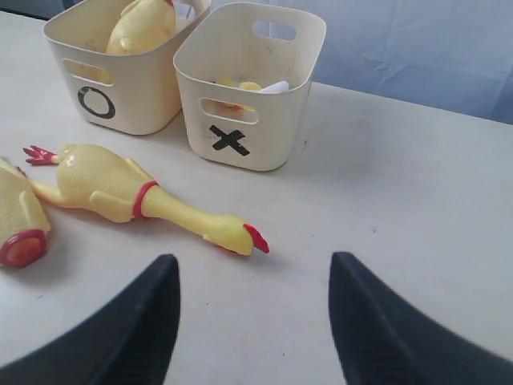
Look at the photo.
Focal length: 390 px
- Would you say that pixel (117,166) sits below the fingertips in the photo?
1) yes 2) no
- 2
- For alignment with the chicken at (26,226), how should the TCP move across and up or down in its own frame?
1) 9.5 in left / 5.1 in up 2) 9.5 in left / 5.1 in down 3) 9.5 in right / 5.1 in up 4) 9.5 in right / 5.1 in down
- 2
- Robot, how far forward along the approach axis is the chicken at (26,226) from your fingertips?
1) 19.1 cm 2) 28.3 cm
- 2
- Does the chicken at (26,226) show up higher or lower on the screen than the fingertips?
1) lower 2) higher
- 2
